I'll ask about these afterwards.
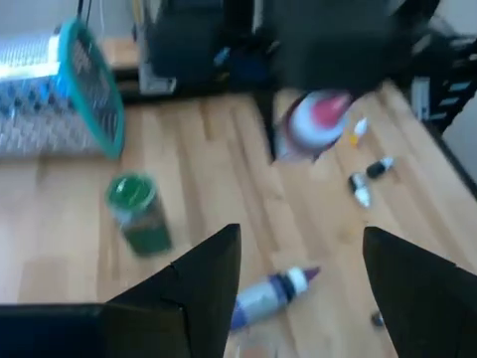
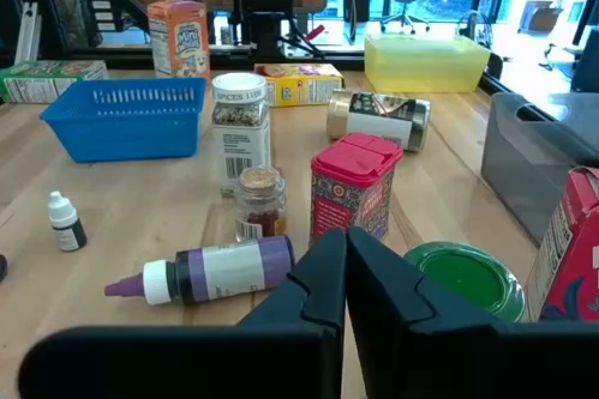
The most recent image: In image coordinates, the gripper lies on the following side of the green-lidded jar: left.
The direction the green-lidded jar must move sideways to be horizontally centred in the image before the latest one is right.
